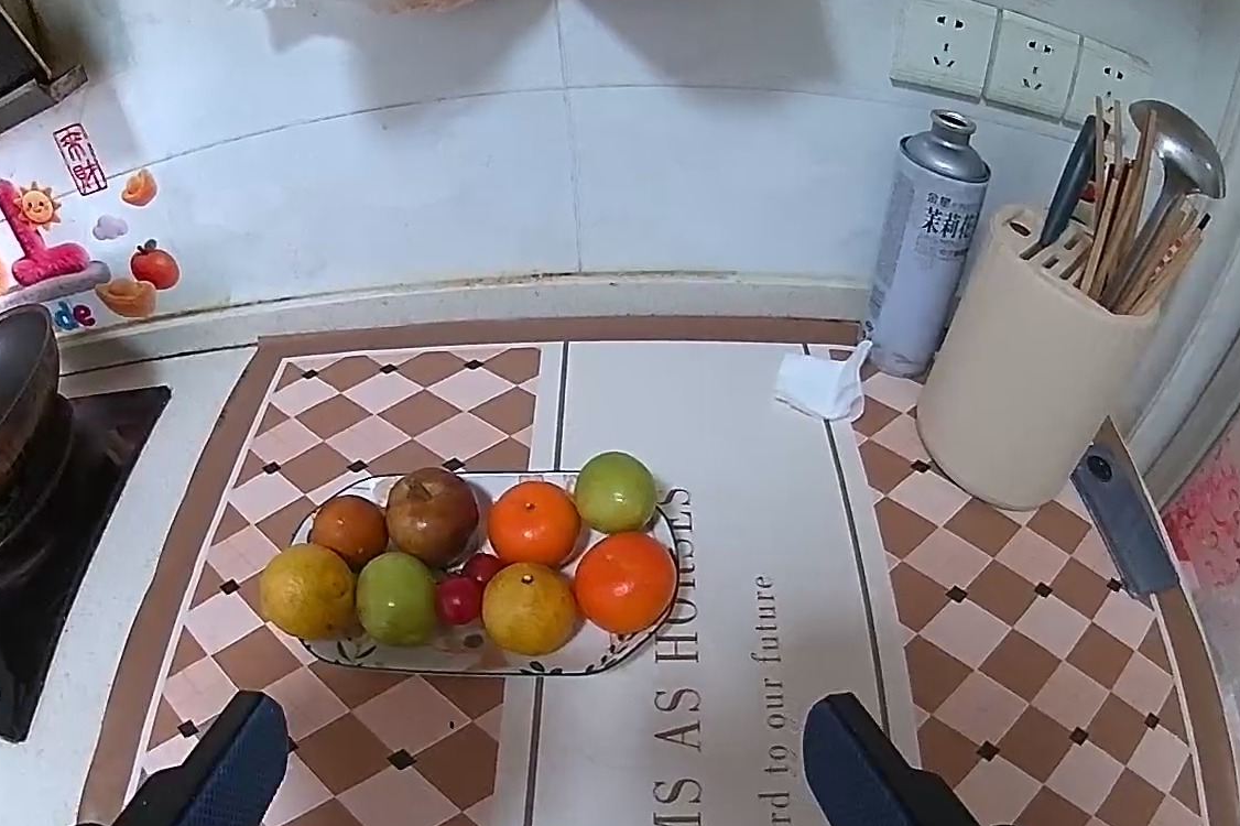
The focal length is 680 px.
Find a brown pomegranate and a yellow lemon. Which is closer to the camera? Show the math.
Brown pomegranate: pixel (433, 514), depth: about 44.2 cm
Yellow lemon: pixel (308, 591), depth: about 39.9 cm
Compare the depths: 39.9 < 44.2
Closer to the camera: yellow lemon
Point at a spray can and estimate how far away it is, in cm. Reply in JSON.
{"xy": [928, 248], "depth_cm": 45.3}
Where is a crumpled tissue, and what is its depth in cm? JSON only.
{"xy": [824, 386], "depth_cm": 54.7}
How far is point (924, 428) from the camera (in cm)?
50.5
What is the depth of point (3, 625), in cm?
48.6
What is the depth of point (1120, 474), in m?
0.464
